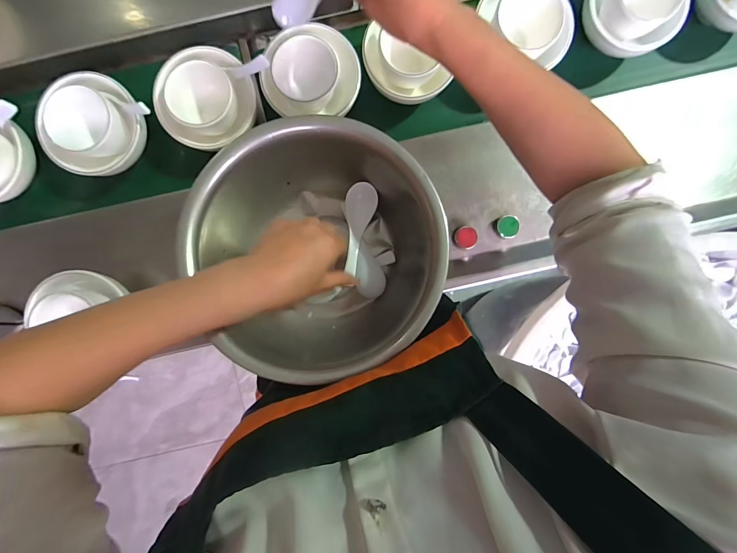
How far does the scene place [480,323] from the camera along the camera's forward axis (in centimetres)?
121.0

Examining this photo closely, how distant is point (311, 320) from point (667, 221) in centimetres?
33.8

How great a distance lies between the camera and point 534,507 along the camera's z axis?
6.60 inches

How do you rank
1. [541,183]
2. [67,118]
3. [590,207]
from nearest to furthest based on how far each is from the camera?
[590,207]
[541,183]
[67,118]

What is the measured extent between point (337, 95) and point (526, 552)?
0.467 metres

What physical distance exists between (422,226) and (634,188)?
16.8 centimetres

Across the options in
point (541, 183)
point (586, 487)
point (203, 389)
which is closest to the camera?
point (586, 487)

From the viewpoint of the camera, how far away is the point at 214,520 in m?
0.202

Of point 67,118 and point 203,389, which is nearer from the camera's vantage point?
point 67,118

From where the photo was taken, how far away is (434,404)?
224 mm

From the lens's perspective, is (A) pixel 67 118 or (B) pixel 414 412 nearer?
(B) pixel 414 412

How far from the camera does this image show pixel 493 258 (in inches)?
17.23

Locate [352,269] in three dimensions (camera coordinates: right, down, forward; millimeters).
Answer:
(-19, -8, 381)

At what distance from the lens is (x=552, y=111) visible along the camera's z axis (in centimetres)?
26.6

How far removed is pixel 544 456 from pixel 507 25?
489 mm

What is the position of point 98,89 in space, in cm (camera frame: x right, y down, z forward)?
(-30.9, -21.4, 37.8)

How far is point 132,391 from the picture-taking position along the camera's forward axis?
4.337 feet

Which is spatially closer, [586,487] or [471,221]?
[586,487]

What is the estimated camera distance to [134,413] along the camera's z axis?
1.341 meters

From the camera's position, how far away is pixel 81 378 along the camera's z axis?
0.770 ft

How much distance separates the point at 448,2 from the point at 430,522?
1.184 ft

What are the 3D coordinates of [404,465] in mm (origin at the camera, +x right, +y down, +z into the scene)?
(23, 120, 210)

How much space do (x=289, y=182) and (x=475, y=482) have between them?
0.339 meters
